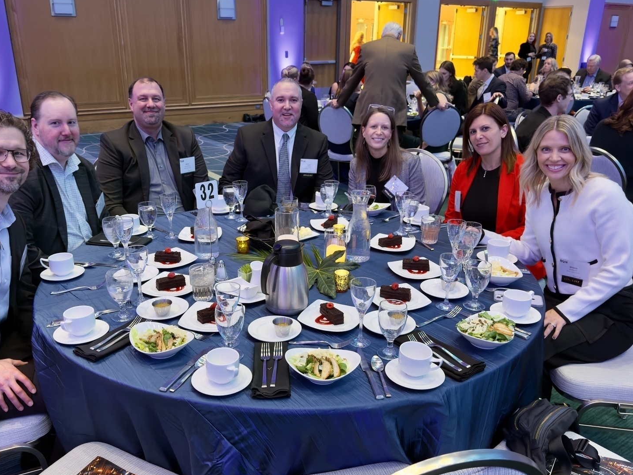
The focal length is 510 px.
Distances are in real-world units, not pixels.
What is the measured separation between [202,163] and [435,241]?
1994mm

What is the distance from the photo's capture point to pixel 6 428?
5.41 feet

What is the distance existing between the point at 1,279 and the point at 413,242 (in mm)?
1745

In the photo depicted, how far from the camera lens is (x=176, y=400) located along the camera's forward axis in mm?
1321

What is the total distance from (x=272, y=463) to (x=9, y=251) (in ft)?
4.48

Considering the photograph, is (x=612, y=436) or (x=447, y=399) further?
(x=612, y=436)

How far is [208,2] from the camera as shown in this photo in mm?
10116

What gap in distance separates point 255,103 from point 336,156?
237 inches

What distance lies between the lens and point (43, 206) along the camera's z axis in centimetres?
258

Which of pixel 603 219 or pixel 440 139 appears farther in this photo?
pixel 440 139

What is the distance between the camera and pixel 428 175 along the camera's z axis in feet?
11.9

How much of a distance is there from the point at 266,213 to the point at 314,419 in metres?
1.65

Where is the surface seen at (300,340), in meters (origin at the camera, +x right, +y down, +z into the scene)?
(-0.05, 0.32, 1.59)

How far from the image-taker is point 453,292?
1.94 meters

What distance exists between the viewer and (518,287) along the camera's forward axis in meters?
2.01

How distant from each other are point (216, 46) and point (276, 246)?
977 centimetres

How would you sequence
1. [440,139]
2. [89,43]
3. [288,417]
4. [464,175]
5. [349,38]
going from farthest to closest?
[349,38] > [89,43] > [440,139] > [464,175] > [288,417]

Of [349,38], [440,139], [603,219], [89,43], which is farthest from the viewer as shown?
[349,38]

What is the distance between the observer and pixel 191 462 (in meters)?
1.35

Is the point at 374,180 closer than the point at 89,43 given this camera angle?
Yes

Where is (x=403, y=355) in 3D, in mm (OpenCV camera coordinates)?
(239, 323, 1408)

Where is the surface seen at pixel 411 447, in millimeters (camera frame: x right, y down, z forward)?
(265, 584, 1420)

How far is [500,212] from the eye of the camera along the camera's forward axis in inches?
119
